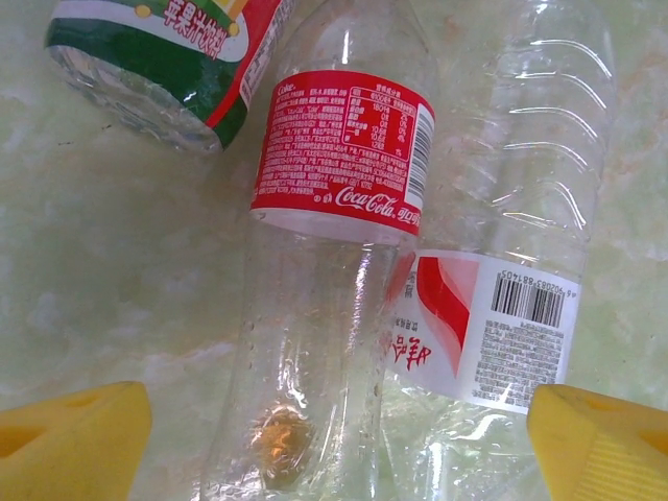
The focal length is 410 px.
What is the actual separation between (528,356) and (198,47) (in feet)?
0.464

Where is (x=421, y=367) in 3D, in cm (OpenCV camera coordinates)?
(3.0, 4.0, 14.0)

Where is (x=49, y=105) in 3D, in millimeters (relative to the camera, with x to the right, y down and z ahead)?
(-111, -56, 159)

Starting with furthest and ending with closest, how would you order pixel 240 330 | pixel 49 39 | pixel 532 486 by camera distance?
1. pixel 532 486
2. pixel 240 330
3. pixel 49 39

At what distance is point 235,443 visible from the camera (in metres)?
0.170

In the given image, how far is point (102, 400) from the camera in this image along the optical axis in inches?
3.11

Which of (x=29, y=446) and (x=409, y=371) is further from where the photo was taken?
(x=409, y=371)

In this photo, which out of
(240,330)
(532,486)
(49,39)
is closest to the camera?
(49,39)

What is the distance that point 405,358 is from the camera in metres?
0.146

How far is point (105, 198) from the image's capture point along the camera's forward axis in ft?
0.532

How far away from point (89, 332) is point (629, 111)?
29.8cm

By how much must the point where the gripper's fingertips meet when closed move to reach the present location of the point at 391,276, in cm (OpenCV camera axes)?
(1.8, -2.1, 4.0)

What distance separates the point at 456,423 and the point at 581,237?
135 millimetres

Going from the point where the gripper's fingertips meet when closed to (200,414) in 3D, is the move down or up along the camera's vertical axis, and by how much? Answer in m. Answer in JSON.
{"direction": "down", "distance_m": 0.038}

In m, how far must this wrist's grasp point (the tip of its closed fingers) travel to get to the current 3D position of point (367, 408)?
0.093

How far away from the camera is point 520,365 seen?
135mm

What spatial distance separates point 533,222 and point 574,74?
0.137 m

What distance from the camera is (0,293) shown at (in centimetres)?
15.2

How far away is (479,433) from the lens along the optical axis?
5.87 inches

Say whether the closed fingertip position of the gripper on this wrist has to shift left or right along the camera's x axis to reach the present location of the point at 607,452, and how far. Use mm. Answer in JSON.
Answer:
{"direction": "right", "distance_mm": 45}

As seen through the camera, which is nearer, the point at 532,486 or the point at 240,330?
the point at 240,330

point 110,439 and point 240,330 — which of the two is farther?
point 240,330

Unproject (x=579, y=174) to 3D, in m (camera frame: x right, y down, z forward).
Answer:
(0.135, -0.041, 0.223)

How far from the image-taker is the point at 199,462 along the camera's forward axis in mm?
166

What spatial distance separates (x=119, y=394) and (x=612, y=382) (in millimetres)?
243

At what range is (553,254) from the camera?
14.3 cm
